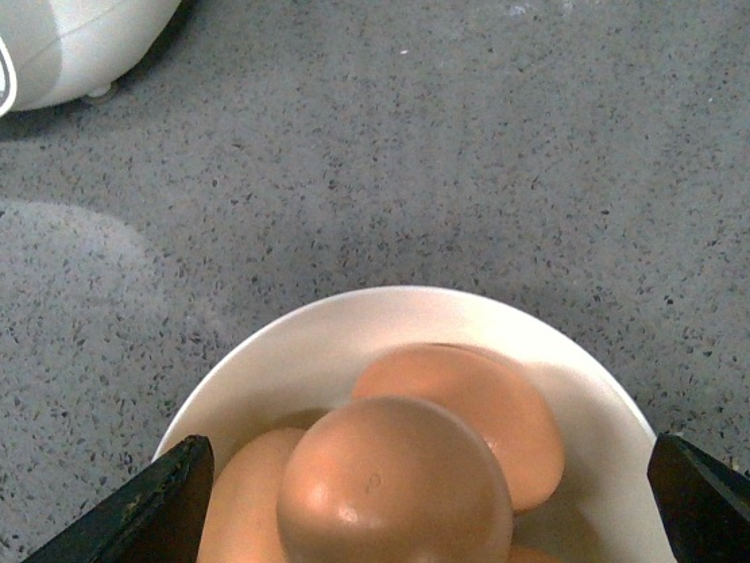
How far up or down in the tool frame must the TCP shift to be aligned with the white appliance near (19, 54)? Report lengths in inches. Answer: Up 2.3 inches
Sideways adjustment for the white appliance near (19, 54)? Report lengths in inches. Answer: Left 5.6 inches
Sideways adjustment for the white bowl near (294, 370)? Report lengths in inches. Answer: Left 1.2 inches
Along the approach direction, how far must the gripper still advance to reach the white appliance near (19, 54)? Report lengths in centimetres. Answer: Approximately 14.8 centimetres
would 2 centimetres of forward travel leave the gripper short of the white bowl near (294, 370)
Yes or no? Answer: Yes
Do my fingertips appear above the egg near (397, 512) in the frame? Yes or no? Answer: Yes
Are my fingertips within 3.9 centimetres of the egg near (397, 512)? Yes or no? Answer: Yes
